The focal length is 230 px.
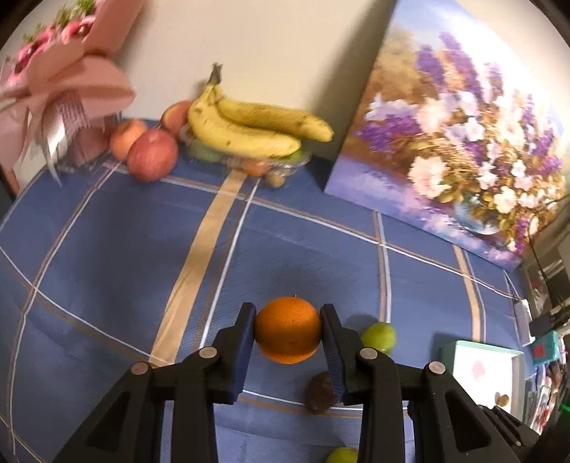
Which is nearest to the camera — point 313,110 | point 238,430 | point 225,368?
point 225,368

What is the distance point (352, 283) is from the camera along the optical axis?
0.872ft

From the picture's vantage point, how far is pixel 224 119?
1.008 feet

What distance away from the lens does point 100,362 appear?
143 millimetres

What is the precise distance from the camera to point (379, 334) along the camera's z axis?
205mm

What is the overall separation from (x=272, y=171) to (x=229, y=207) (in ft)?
0.27

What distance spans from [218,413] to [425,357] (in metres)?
0.25

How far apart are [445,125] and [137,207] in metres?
0.44

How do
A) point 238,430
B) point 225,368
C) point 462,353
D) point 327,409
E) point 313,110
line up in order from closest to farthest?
point 225,368
point 238,430
point 327,409
point 462,353
point 313,110

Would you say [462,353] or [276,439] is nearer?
[276,439]

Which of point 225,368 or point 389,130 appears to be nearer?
point 225,368

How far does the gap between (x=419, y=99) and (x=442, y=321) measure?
0.32 metres

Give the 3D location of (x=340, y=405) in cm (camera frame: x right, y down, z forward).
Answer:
(5.6, 17.3, 17.8)

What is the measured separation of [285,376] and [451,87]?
1.363 ft

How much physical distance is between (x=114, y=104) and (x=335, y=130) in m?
0.34

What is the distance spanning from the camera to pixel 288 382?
18.5 cm

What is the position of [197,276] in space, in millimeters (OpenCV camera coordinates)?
(-92, 45, 226)

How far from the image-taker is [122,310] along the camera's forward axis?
181mm

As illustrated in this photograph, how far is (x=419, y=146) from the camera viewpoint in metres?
0.28

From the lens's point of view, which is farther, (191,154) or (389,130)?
(191,154)

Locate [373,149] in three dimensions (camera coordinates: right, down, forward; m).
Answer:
(0.126, -0.120, 0.301)

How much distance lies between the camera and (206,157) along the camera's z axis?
314 mm

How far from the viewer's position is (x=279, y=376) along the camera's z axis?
0.19m
